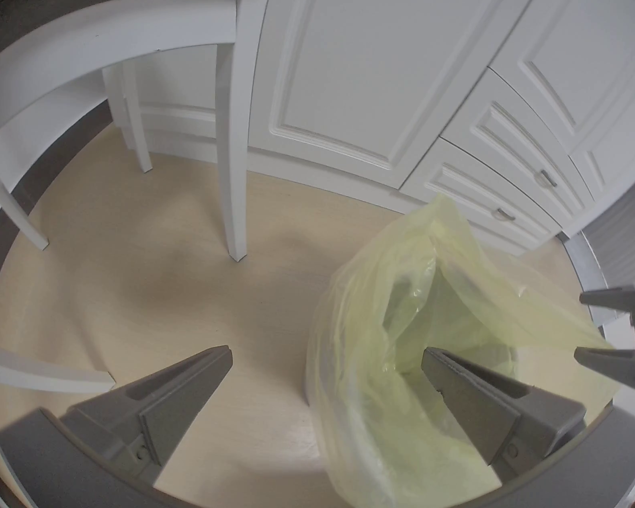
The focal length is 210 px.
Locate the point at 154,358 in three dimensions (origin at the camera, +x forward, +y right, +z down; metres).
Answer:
(0.266, -0.264, 0.170)

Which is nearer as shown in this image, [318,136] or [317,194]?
[318,136]

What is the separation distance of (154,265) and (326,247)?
358 millimetres

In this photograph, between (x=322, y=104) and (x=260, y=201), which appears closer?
(x=322, y=104)

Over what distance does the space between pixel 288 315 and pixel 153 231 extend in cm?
32.8

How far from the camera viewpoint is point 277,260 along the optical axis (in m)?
0.421

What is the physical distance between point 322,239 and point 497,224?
0.634 m

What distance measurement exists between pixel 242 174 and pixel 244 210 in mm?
66

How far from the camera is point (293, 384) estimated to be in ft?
1.024

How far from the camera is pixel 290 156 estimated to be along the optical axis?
47.7 centimetres

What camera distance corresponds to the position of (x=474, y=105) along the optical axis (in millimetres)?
295

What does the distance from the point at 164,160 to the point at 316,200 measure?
440 mm

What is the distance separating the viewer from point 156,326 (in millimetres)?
291

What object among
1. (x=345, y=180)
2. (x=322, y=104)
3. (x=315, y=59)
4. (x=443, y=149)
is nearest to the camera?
(x=315, y=59)

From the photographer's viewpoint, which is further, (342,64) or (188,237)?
(188,237)

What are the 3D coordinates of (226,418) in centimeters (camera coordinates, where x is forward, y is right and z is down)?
(25.7, -14.3, 25.3)

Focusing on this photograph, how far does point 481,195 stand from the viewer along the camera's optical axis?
49.0 cm

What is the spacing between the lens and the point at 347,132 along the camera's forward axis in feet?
1.331

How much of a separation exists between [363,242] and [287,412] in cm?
39.7

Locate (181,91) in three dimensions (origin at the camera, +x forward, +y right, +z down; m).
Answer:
(0.323, -0.293, -0.340)

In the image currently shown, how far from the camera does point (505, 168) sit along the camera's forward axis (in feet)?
1.296

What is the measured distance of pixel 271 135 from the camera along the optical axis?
42.2cm

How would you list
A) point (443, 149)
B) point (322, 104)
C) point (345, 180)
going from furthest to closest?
1. point (345, 180)
2. point (443, 149)
3. point (322, 104)
